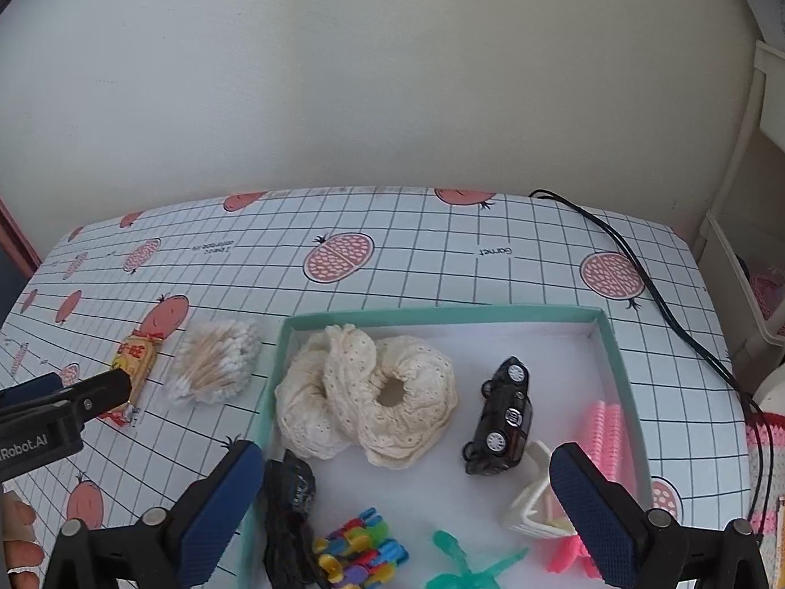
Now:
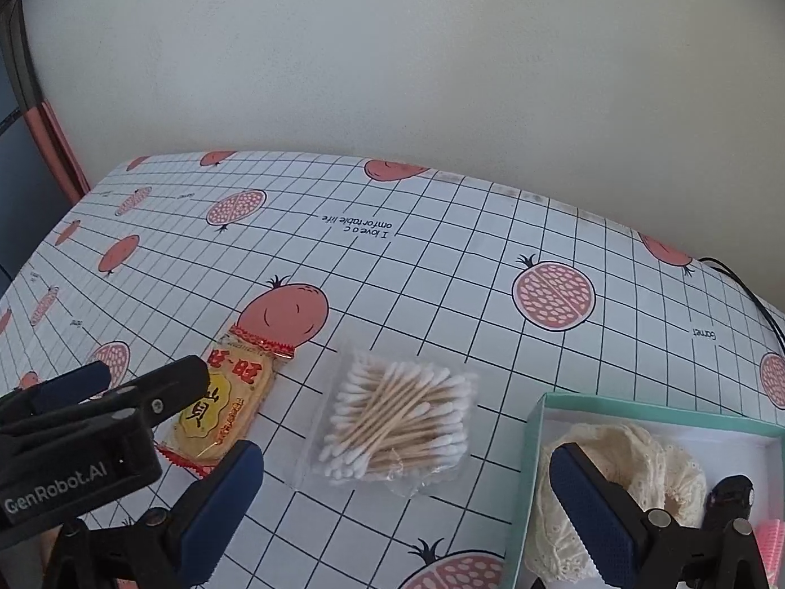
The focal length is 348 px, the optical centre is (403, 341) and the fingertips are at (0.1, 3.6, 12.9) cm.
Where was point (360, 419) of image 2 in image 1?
[187, 360]
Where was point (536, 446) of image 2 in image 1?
[284, 358]
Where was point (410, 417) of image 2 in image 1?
[211, 352]
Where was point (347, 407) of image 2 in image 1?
[180, 356]
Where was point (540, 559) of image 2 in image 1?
[284, 435]
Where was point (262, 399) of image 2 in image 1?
[148, 369]
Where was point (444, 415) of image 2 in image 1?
[228, 347]
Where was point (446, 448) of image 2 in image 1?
[226, 366]
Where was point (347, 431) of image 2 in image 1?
[180, 370]
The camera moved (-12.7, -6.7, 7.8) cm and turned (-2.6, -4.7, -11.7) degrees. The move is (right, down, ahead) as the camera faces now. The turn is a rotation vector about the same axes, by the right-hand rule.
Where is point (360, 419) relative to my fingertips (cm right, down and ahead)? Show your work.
In image 1: (187, 360)
Lens distortion: too large to triangulate
Estimated depth ~ 16.9 cm
Right of the camera = (x - centre x) * depth / focal length = (360 - 403) * 16.9 / 348 = -2.1 cm
Down from the camera = (y - centre y) * depth / focal length = (419 - 341) * 16.9 / 348 = 3.8 cm
From the fingertips = (right, down, depth) - fingertips = (-2.1, 3.8, 16.9) - (0.1, 3.6, 12.9) = (-2.2, 0.2, 4.0) cm
Between the fingers? no
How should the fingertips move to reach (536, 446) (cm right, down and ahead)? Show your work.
In image 1: (284, 358)
Lens distortion: too large to triangulate
Estimated depth ~ 14.7 cm
Right of the camera ~ 6.2 cm
Down from the camera ~ 4.8 cm
From the fingertips = (right, down, depth) - fingertips = (6.2, 4.8, 14.7) - (0.1, 3.6, 12.9) = (6.1, 1.2, 1.8) cm
Between the fingers? no
